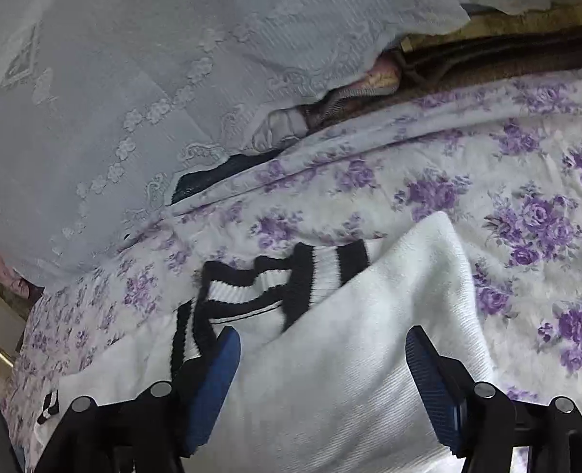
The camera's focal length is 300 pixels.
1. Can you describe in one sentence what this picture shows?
A white garment with black stripes lies on a purple floral fabric, with lacy pale cloth behind it and two dark gripper fingers in front.
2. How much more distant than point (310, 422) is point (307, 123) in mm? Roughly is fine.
About 307 mm
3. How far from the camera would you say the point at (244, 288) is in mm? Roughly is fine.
About 288 mm
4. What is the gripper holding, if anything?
Nothing, its fingers are open
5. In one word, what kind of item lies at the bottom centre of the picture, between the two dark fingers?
Clothing
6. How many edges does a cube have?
A cube has 12 edges.
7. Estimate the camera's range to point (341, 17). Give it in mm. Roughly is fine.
About 316 mm
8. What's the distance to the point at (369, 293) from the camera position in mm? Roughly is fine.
About 191 mm
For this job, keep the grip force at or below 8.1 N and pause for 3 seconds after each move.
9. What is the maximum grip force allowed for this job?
The maximum grip force allowed is 8.1 N.
